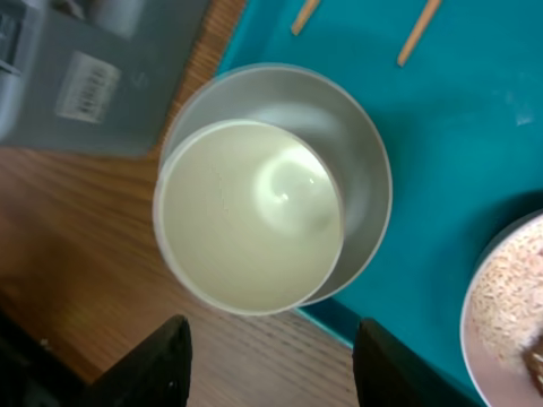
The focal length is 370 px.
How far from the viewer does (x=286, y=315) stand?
24.1 centimetres

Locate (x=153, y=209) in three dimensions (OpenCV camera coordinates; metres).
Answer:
(-0.085, 0.004, 0.264)

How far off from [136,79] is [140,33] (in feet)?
0.085

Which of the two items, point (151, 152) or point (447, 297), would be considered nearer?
point (447, 297)

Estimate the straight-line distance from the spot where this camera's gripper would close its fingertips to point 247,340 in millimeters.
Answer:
170

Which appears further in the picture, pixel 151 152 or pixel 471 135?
pixel 151 152

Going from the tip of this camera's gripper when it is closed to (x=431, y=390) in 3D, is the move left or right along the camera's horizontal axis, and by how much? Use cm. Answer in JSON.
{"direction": "right", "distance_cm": 2.6}

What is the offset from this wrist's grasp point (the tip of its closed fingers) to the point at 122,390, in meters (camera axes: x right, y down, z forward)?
(-0.023, -0.004, -0.037)

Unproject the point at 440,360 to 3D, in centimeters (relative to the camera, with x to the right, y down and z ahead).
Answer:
(9.8, 9.1, 21.1)

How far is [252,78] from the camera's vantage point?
17.8cm

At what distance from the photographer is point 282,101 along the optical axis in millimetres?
195

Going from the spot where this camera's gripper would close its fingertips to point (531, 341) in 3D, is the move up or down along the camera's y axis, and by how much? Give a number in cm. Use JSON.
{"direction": "down", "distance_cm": 3.5}

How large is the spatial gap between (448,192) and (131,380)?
0.606 ft

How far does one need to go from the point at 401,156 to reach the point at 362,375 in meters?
0.143

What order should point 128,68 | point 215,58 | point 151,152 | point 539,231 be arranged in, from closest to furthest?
1. point 539,231
2. point 128,68
3. point 215,58
4. point 151,152

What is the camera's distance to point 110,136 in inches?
8.51

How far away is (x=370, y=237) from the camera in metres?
0.176

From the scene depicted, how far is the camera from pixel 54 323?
1.016ft

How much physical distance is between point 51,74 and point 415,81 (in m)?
0.181

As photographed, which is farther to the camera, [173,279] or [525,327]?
[173,279]

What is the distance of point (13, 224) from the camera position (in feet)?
1.020

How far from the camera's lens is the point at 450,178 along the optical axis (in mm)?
196

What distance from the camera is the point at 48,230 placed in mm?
299

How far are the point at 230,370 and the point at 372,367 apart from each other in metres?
0.207

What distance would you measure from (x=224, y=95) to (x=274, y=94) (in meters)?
0.026

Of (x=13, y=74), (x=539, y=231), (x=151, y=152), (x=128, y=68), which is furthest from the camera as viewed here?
(x=151, y=152)

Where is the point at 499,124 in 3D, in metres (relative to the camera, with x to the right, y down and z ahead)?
(0.116, -0.040, 0.186)
